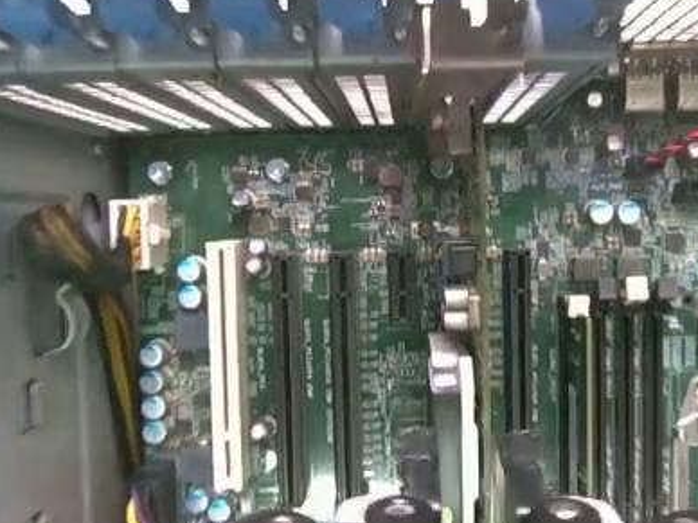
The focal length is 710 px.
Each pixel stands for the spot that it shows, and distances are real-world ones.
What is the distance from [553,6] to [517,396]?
15.6cm

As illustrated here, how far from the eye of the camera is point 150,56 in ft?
0.483

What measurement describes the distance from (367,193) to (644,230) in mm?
100

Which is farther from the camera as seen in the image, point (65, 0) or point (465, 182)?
point (465, 182)

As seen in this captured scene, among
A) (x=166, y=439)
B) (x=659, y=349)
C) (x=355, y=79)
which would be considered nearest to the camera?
(x=355, y=79)

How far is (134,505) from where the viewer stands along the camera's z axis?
240 millimetres

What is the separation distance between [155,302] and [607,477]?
6.86 inches

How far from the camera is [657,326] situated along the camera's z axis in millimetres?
241

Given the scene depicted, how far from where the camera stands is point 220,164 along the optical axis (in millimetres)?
258

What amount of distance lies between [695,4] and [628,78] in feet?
0.190

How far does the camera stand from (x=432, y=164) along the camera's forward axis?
25.0 cm

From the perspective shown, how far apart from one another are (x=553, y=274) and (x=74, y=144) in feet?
0.544

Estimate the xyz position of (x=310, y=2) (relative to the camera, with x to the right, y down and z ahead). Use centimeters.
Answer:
(-0.7, -5.1, 14.0)

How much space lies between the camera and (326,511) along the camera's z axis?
259 mm

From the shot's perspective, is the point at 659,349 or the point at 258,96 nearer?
the point at 258,96

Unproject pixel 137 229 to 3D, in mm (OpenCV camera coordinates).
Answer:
(-67, -11, 235)

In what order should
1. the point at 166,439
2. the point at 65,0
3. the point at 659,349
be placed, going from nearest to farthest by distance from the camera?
the point at 65,0 → the point at 659,349 → the point at 166,439

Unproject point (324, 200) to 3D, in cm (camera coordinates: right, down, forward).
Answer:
(-0.8, -2.2, 25.5)

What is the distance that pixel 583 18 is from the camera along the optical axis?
5.23 inches

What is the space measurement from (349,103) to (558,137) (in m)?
0.090

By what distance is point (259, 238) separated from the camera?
0.258 m

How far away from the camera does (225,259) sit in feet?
0.815

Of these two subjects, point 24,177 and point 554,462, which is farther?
point 554,462
